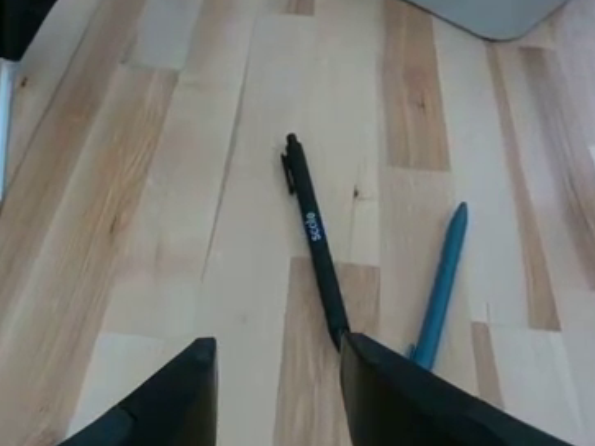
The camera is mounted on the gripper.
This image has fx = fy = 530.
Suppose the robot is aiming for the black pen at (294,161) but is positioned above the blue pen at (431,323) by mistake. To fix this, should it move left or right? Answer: left
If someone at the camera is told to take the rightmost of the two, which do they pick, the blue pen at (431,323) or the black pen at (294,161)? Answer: the blue pen
